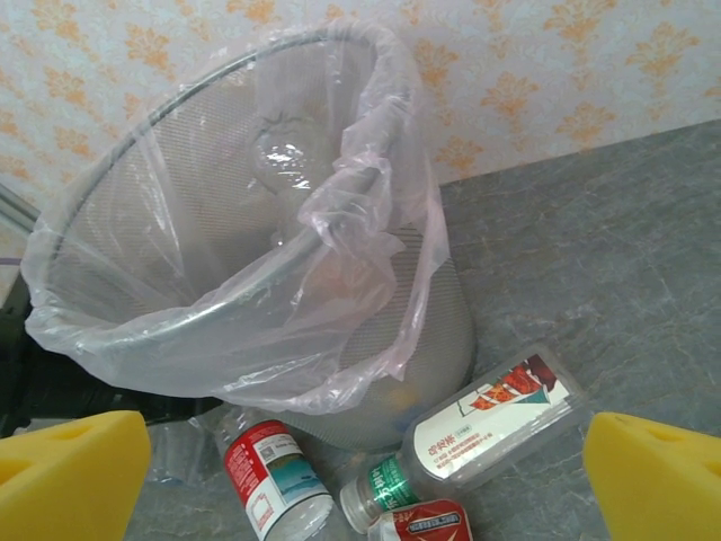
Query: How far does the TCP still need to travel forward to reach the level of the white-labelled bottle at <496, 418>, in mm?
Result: Roughly 172 millimetres ahead of the tips.
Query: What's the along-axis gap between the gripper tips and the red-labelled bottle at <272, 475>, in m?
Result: Close to 0.190 metres.
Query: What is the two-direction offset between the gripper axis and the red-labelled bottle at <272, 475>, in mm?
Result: Aligning the claw with the red-labelled bottle at <272, 475> in the gripper's own frame takes 80 millimetres to the left and 252 millimetres down.
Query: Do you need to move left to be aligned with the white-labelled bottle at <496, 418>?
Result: No.
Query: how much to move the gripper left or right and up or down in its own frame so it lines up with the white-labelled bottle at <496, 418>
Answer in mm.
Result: Move 95 millimetres to the right and 168 millimetres down.
